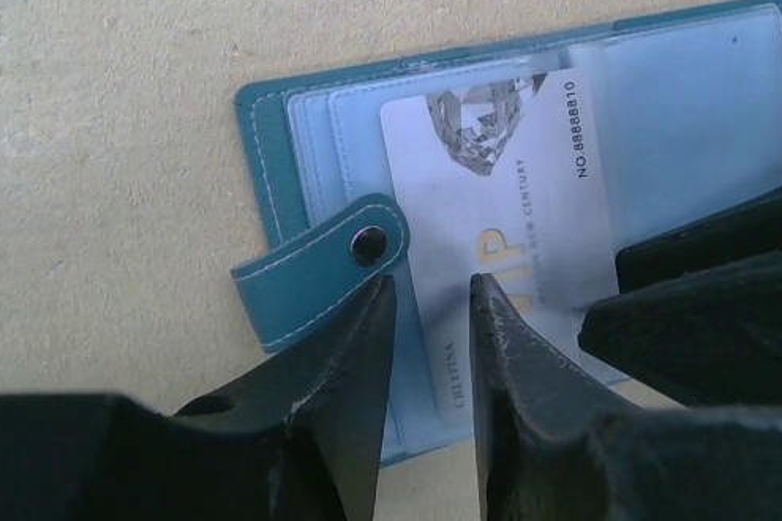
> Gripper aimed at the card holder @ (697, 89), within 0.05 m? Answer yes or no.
No
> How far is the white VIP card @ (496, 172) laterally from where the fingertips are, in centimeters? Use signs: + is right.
1.6
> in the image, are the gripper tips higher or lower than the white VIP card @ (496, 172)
Lower
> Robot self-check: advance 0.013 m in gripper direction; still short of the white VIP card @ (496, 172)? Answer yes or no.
Yes
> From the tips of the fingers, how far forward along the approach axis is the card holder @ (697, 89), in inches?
2.1
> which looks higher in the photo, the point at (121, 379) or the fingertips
The fingertips
